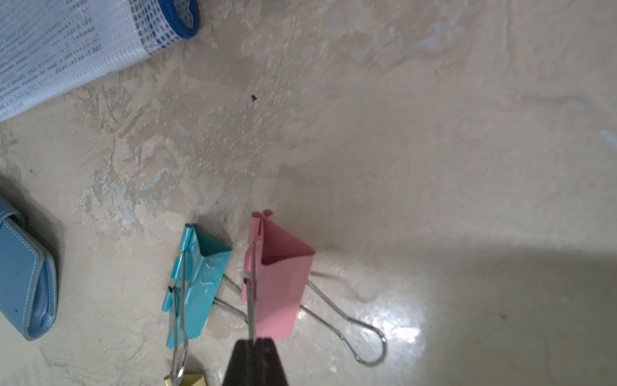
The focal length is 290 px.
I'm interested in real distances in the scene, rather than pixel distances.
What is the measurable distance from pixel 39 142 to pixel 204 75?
12.1cm

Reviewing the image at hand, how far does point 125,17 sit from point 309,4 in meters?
0.07

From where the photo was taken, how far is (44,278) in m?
0.17

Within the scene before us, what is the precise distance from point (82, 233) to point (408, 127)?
0.587ft

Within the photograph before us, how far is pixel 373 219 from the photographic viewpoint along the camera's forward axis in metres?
0.11

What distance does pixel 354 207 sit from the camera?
0.368 ft

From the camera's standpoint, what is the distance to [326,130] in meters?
0.11

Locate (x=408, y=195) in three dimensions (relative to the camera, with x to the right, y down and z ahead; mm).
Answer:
(33, 1, 107)

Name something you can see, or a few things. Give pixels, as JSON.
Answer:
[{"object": "mesh document pouch", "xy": [35, 26]}, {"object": "pink binder clip", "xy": [277, 282]}]

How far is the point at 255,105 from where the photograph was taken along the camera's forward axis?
0.11 meters

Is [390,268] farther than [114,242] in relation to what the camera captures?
No

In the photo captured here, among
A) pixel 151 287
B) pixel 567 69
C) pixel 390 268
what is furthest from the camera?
pixel 151 287

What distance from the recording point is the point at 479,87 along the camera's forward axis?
3.82 inches

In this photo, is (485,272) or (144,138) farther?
(144,138)

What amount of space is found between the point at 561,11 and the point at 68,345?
290 millimetres

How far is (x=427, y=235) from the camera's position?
0.11m

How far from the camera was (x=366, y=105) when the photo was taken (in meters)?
0.10

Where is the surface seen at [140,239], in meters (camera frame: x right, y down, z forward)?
(-0.090, 0.023, 0.143)
